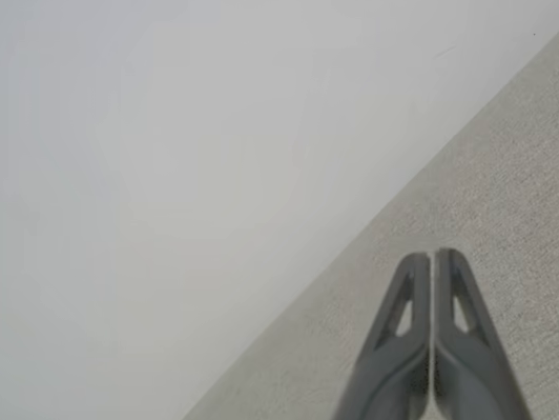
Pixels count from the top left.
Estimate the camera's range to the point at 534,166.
Roughly 280mm.
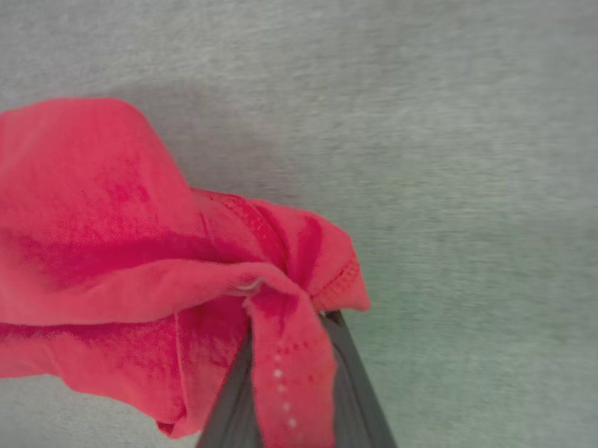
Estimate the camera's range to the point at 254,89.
Roughly 140mm.
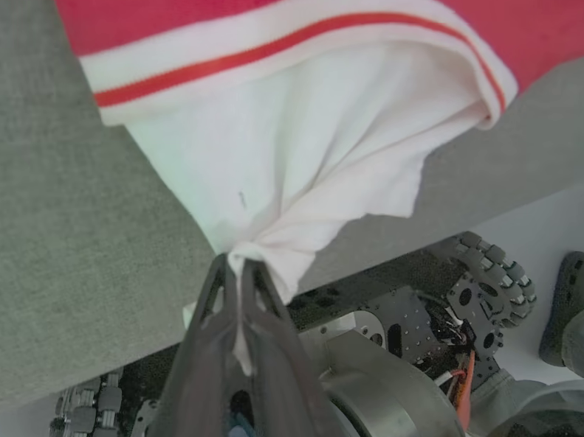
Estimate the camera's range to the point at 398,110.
Roughly 136mm.
